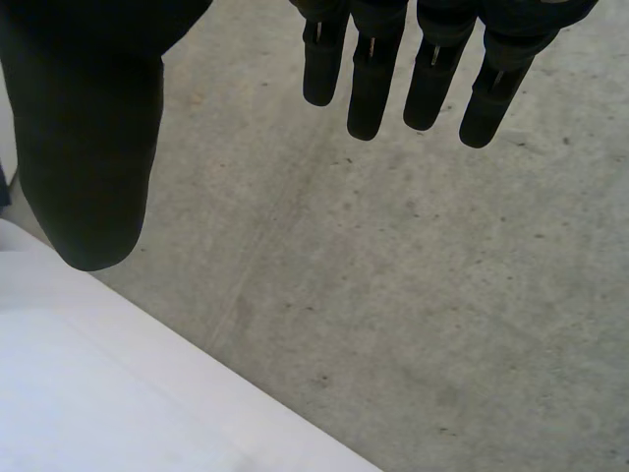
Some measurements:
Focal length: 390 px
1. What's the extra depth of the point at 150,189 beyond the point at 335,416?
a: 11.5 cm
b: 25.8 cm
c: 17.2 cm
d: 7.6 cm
a
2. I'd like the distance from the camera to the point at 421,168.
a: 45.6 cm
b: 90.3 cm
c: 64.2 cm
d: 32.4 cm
c
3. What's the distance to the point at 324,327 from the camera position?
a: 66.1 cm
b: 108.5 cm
a
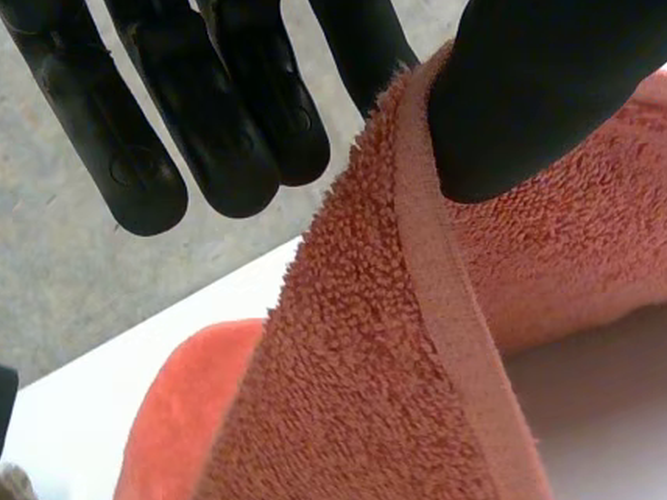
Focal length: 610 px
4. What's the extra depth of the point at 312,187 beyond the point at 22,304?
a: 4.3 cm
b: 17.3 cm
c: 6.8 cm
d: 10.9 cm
d
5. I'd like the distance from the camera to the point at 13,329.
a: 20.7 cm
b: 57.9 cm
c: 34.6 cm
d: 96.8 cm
b
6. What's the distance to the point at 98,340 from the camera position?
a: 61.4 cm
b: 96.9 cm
a
